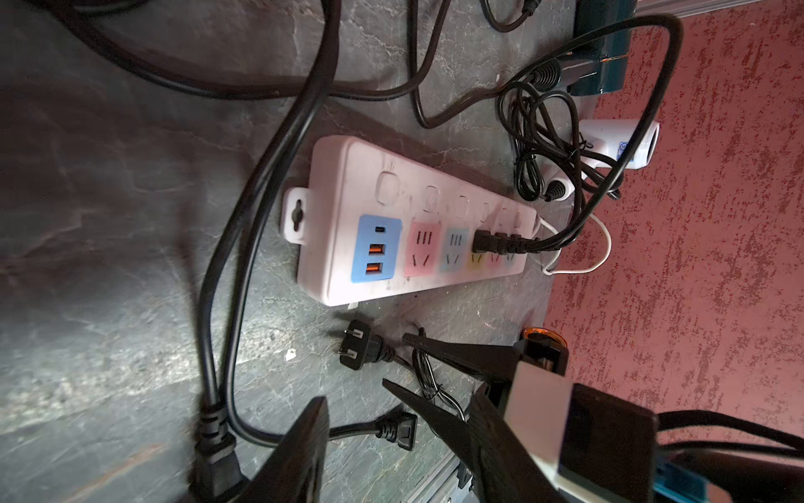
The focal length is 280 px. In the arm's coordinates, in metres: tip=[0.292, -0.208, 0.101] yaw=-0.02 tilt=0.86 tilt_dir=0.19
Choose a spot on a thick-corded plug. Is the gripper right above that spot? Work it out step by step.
Thick-corded plug: at (212, 457)
Where the gripper would land: (274, 314)
Gap right in the image ≈ -0.042 m
Gap up in the image ≈ -0.042 m
Image right, in the arm's axes = (cos(yaw), sin(yaw)) = (cos(-0.02), sin(-0.02)) = (1.000, -0.020)
Image up, in the arm's axes = (-sin(yaw), cos(yaw)) = (0.020, 1.000)
Move = gap right × image right + gap up × image up = -0.042 × (1.000, -0.020) + (-0.042) × (0.020, 1.000) = (-0.043, -0.041) m
Target = tip + move = (0.292, -0.208) + (-0.043, -0.041) = (0.249, -0.249) m
Length of the move = √((-0.043)² + (-0.041)²) = 0.059 m
Lined up (within 0.02 m)? 0.059 ≥ 0.02, so no
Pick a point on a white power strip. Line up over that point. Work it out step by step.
White power strip: at (413, 226)
Where the gripper would land: (274, 314)
Gap right in the image ≈ 0.078 m
Gap up in the image ≈ 0.036 m
Image right, in the arm's axes = (cos(yaw), sin(yaw)) = (cos(-0.02), sin(-0.02)) = (1.000, -0.020)
Image up, in the arm's axes = (-sin(yaw), cos(yaw)) = (0.020, 1.000)
Move = gap right × image right + gap up × image up = 0.078 × (1.000, -0.020) + 0.036 × (0.020, 1.000) = (0.079, 0.034) m
Target = tip + move = (0.292, -0.208) + (0.079, 0.034) = (0.371, -0.174) m
Length of the move = √(0.079² + 0.034²) = 0.086 m
Lined up before moving (within 0.02 m)? 0.086 ≥ 0.02, so no
